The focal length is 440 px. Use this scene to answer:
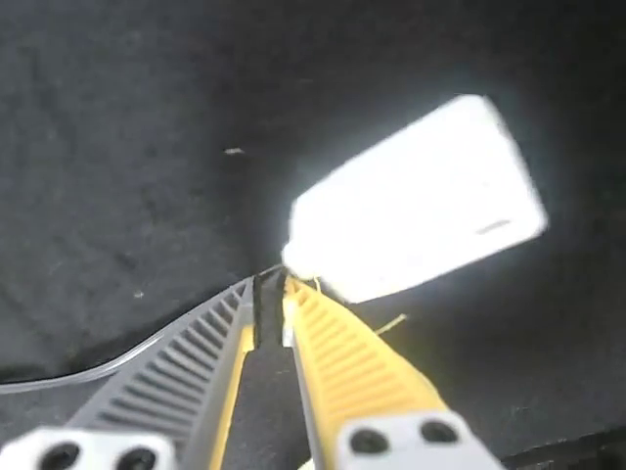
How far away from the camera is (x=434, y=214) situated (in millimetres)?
112

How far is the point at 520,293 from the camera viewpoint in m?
0.139

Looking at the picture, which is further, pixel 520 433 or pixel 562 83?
pixel 520 433

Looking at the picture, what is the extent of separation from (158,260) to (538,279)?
0.113m

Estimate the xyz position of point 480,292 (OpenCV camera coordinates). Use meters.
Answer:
(0.056, 0.020, 0.139)

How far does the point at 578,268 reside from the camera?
13.4 centimetres

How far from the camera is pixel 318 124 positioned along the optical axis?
0.108 m

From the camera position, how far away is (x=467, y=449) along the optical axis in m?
0.070

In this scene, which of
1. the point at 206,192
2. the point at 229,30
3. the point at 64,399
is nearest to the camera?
the point at 229,30

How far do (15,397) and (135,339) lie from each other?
0.056 meters

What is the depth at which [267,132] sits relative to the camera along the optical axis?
10.8cm

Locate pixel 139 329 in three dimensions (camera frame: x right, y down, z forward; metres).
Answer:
(-0.052, 0.032, 0.143)

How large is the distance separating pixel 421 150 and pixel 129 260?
0.085 metres

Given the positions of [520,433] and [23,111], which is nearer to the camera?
[23,111]

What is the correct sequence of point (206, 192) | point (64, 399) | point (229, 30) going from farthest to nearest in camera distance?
point (64, 399), point (206, 192), point (229, 30)

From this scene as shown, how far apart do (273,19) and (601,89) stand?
7.8cm

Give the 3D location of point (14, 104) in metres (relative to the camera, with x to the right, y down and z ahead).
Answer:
(-0.066, -0.029, 0.103)

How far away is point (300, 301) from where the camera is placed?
11.4cm

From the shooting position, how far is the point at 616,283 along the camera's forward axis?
0.138 metres

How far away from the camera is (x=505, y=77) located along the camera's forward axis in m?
0.103

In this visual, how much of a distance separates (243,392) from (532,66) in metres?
0.133

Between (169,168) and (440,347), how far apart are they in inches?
4.14
